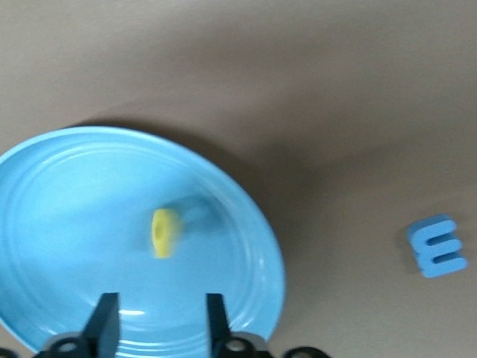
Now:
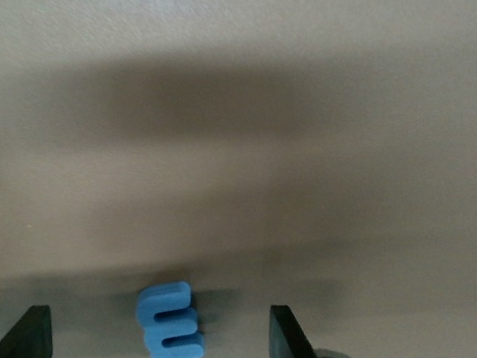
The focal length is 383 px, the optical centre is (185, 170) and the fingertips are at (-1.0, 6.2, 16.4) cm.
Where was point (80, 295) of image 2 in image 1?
[368, 235]
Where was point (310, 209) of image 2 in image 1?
out of view
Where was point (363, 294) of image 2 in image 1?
out of view
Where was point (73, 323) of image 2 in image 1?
[364, 256]
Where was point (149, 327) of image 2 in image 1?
[421, 250]
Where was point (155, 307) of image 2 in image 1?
[425, 235]
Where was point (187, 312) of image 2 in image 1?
[451, 235]
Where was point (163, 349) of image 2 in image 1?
[433, 265]
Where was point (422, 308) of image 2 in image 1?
out of view
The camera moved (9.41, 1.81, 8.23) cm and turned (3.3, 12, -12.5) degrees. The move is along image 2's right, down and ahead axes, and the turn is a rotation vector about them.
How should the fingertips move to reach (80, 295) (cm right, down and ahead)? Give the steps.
Same point in image 1: (368, 235)
Lens distortion: small
With the camera's turn undone = (368, 235) rotated by (-3.3, -12, 12.5) degrees = (260, 280)
Disparity in x = 260 − 80 = 180 px
Pixels from centre = 260 − 185 = 75 px
Depth = (focal length × move right − pixels from centre × move ahead) / disparity = (383 × 9.41 − 75 × 8.23) / 180 = (3604.03 − 617.25) / 180 = 2986.78 / 180 = 16.6 cm
Right of the camera = (x − centre x) × depth / focal length = (80 − 185) × 16.6 / 383 = -4.6 cm
Down from the camera = (y − centre y) × depth / focal length = (295 − 170) × 16.6 / 383 = 5.4 cm
Offset = (right, down, depth) − fingertips = (-4.6, 5.4, 16.6) − (-1.0, 6.2, 16.4) = (-3.6, -0.8, 0.2) cm
Between the fingers? maybe
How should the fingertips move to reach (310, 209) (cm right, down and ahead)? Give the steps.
Same point in image 1: out of view, so can't triangulate
Estimated depth ≈ 14.9 cm
Right of the camera = (x − centre x) × depth / focal length = (310 − 185) × 14.9 / 383 = 4.9 cm
Down from the camera = (y − centre y) × depth / focal length = (209 − 170) × 14.9 / 383 = 1.5 cm
Offset = (right, down, depth) − fingertips = (4.9, 1.5, 14.9) − (-1.0, 6.2, 16.4) = (5.9, -4.7, -1.5) cm
Between the fingers? no
